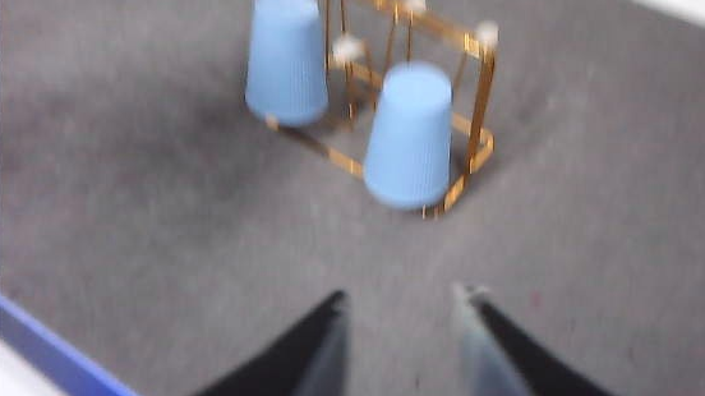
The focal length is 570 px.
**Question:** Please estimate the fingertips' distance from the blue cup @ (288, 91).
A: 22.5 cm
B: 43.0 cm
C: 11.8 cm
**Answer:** B

